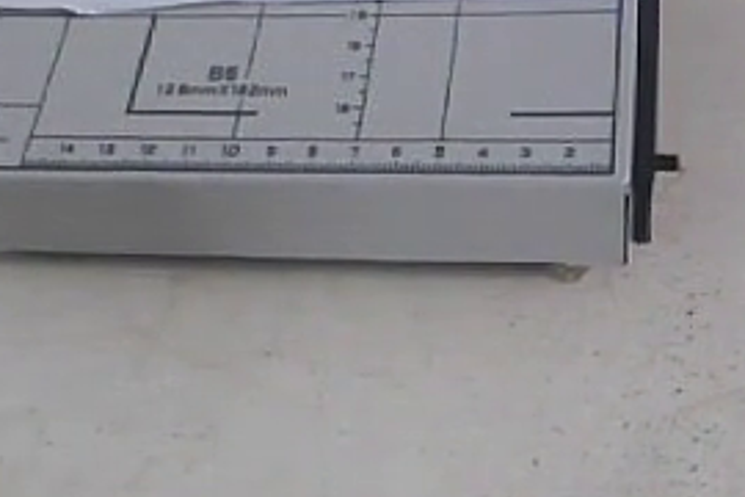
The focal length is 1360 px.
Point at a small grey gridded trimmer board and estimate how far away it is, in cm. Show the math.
Position in the image: (406, 131)
Opposite edges: (277, 6), (277, 255)
Apparent size = 255 - 6 = 249 px
Physical size: about 6.2 cm
Distance = focal length * physical size / apparent size = 1360 * 6.2 / 249 = 33.9 cm
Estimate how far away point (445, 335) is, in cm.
33.4
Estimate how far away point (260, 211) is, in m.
0.327
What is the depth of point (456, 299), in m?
0.339
